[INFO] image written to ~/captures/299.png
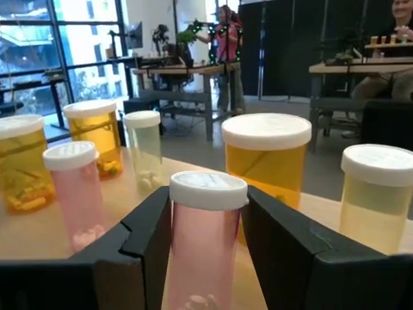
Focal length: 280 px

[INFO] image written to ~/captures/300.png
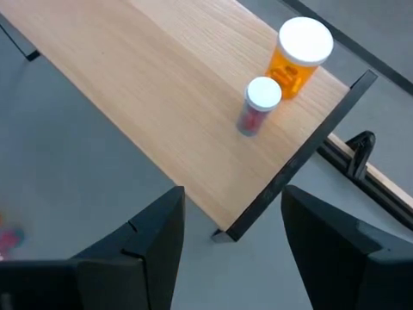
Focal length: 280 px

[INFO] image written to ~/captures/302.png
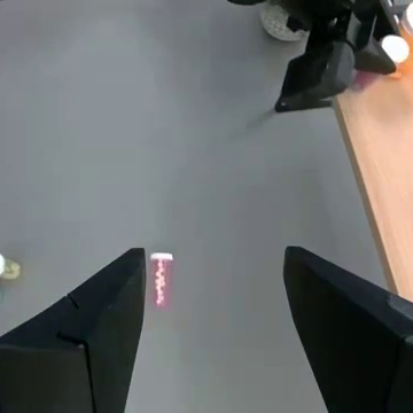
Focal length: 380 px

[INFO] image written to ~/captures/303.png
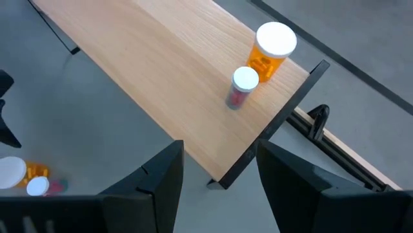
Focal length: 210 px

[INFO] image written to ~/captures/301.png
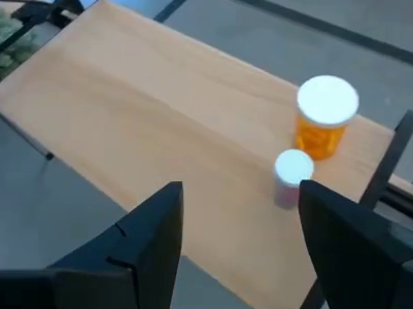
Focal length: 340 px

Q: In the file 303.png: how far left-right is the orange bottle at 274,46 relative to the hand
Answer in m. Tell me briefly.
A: 0.063 metres to the right or so.
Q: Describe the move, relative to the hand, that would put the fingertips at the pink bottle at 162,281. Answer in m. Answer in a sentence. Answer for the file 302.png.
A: Move 0.041 metres to the left, 0.191 metres down and 0.298 metres forward.
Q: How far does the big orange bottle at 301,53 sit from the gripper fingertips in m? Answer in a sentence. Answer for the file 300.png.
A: The fingertips are 0.157 metres from the big orange bottle at 301,53.
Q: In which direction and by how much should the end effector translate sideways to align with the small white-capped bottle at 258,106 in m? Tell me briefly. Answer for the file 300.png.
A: Best guess: 0.023 metres to the right.
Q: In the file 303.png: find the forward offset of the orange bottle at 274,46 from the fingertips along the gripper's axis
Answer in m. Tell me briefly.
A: Approx. 0.138 metres.
